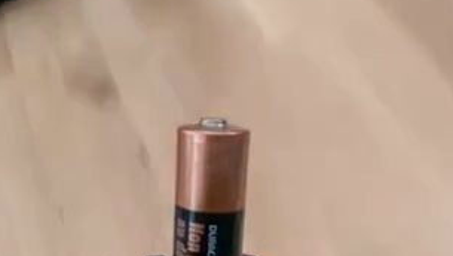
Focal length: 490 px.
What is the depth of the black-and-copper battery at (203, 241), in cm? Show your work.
Physical size ≈ 1.3 cm
Opposite edges: (175, 241), (242, 243)
Size in pixels = √((242 - 175)² + (243 - 241)²) = 67 px
Distance = focal length · physical size / size in pixels = 490 · 1.3 / 67 = 9.5 cm
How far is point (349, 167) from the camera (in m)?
0.367
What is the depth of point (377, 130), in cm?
37.1
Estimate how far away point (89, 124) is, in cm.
46.6
